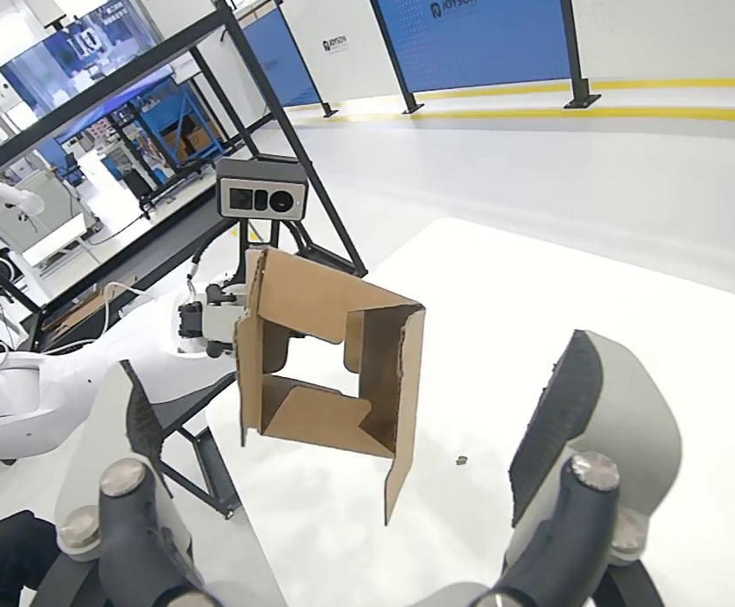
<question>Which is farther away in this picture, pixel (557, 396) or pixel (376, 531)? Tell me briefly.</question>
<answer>Looks like pixel (376, 531).</answer>
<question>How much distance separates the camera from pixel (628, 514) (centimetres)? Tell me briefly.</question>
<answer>Roughly 7.8cm.</answer>
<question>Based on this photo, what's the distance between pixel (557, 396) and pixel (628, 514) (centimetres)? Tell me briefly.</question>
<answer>Around 2.6cm.</answer>
